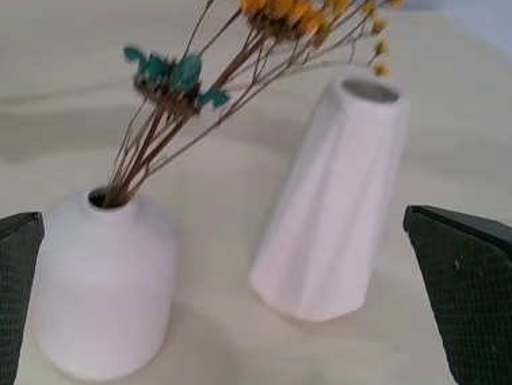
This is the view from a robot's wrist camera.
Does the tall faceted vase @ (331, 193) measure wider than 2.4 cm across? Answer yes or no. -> yes
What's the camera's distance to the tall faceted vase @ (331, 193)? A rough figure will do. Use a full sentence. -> Along the camera's viewing axis, the tall faceted vase @ (331, 193) is 28 cm out.
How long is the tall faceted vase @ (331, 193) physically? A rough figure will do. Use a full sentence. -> In the real world, the longest dimension of the tall faceted vase @ (331, 193) is about 15 cm.
